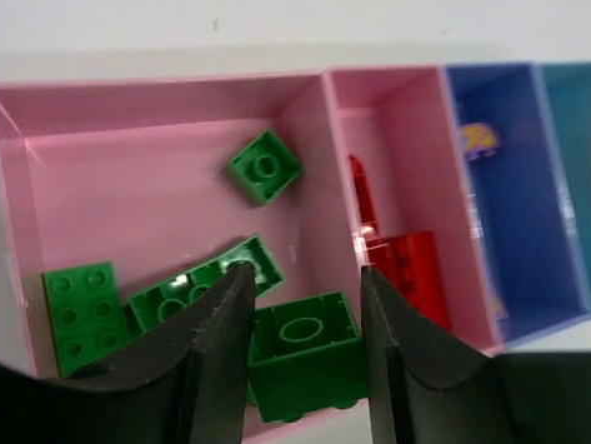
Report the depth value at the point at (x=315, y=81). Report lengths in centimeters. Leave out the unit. 25.6
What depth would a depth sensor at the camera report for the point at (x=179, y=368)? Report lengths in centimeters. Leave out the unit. 7.6
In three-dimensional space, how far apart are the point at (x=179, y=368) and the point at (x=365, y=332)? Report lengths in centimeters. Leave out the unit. 6.8
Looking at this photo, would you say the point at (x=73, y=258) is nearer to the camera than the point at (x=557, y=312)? Yep
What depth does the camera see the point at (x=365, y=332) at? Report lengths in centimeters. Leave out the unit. 13.3
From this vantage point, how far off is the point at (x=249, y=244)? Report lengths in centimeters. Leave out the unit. 27.8
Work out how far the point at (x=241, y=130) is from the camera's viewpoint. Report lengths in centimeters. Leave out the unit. 30.2
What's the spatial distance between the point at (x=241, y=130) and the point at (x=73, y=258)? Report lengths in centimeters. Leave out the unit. 11.8
